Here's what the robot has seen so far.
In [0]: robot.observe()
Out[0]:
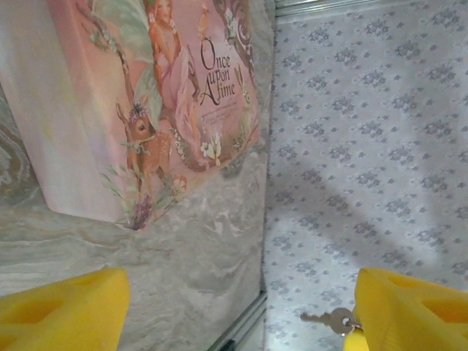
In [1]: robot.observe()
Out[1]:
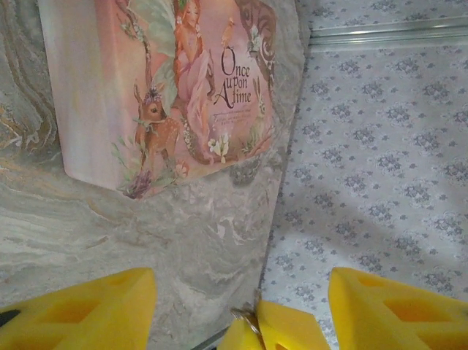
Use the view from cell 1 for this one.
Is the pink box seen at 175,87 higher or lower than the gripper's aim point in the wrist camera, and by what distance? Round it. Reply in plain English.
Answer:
The pink box seen at 175,87 is 4 centimetres up.
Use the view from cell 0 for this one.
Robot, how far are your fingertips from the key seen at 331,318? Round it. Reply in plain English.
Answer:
Something like 10 centimetres.
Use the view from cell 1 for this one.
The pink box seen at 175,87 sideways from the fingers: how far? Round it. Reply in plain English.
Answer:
5 centimetres left or so.
